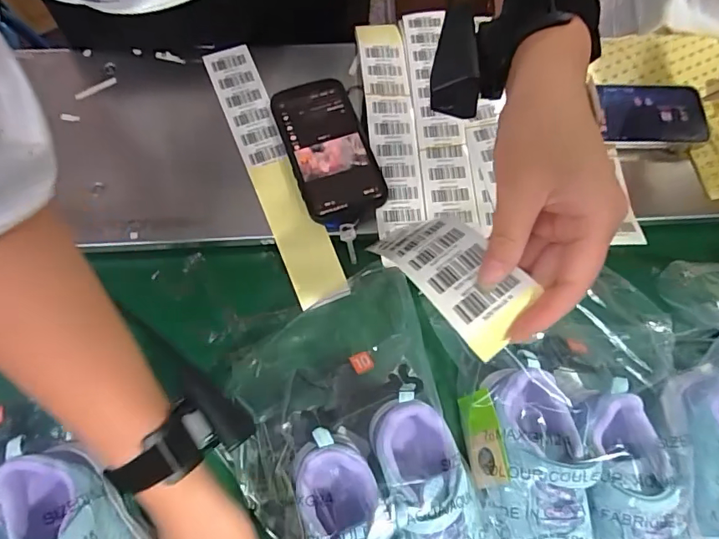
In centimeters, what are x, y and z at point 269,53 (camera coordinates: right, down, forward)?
(-10.6, -25.3, 58.9)

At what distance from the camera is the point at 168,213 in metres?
0.72

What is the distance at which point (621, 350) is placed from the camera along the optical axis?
1.311 feet

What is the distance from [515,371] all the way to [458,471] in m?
0.10

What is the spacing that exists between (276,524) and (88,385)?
0.21 m

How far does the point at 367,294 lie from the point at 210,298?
0.516 ft

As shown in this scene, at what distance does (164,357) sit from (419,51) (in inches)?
16.75

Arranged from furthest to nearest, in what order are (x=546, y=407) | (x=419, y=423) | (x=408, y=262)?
(x=419, y=423) > (x=546, y=407) > (x=408, y=262)

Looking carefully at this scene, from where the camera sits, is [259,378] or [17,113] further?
[259,378]

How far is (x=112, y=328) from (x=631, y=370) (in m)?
0.40

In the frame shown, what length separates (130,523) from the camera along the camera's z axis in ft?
1.27

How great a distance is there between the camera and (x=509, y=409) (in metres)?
0.40

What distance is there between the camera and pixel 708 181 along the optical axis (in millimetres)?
525

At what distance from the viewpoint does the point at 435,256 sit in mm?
304

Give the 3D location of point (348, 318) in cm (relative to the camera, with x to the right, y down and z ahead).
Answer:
(-1.1, 5.0, 47.8)

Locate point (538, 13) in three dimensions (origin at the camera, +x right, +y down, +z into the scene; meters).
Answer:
(0.097, -0.138, 0.270)

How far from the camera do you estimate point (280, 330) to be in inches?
18.44

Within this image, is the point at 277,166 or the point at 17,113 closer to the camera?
the point at 17,113

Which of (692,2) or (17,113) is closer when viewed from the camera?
(17,113)

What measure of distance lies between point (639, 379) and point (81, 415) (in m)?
0.42

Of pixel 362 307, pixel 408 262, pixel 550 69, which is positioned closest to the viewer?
pixel 550 69

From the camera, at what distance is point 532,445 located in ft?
1.22

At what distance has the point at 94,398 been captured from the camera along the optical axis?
0.990ft
